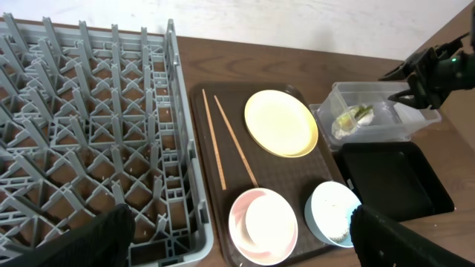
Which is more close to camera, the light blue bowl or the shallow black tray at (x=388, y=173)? light blue bowl
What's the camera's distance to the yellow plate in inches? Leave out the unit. 22.7
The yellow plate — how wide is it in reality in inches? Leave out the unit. 7.3
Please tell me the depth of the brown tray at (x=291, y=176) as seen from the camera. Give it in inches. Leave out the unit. 20.1
